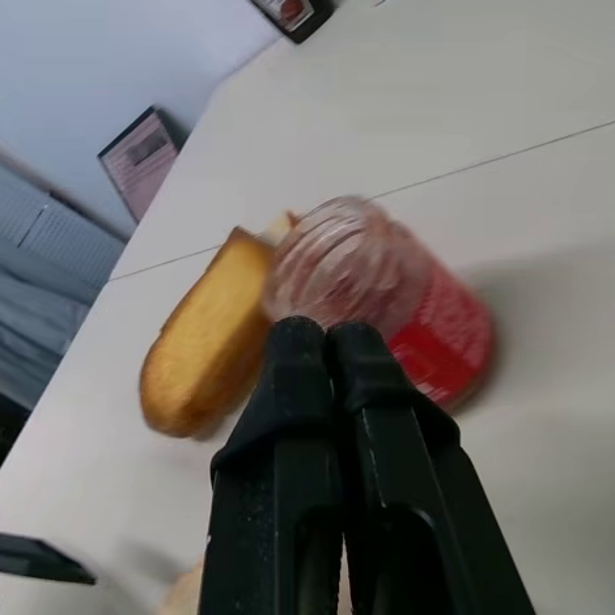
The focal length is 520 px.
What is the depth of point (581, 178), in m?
0.220
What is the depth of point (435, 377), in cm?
19.2
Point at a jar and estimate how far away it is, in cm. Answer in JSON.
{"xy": [348, 264], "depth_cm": 17.7}
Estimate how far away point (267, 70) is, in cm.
69.6
